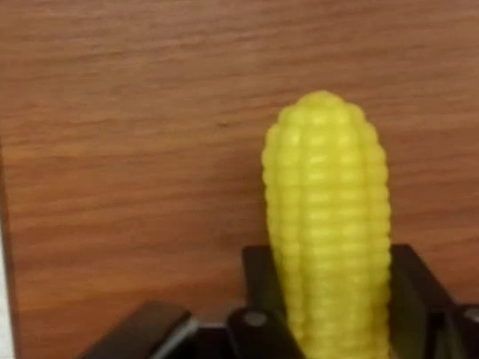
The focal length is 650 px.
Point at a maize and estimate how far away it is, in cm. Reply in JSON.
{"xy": [324, 157], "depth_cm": 15.3}
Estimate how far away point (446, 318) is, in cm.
12.6
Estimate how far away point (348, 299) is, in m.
0.15
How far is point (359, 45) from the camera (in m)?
0.20
